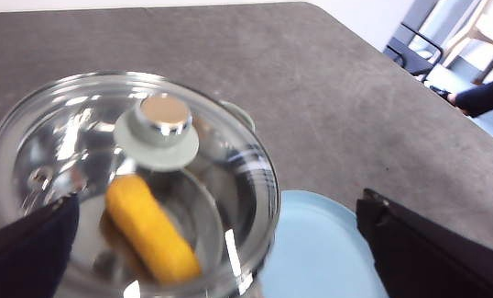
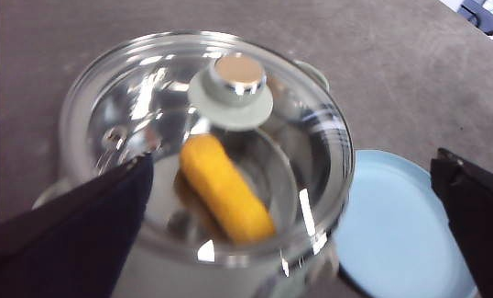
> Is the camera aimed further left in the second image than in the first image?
yes
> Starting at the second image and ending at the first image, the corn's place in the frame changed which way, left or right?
left
